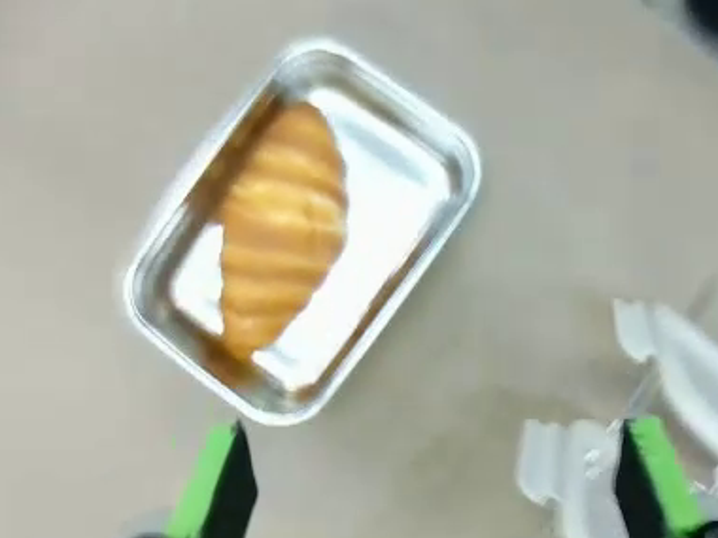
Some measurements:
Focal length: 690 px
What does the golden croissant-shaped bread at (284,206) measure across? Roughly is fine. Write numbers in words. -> Seven centimetres
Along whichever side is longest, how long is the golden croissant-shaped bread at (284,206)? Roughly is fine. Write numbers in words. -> Twelve centimetres
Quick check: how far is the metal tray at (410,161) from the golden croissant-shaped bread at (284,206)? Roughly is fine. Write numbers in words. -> Nine centimetres
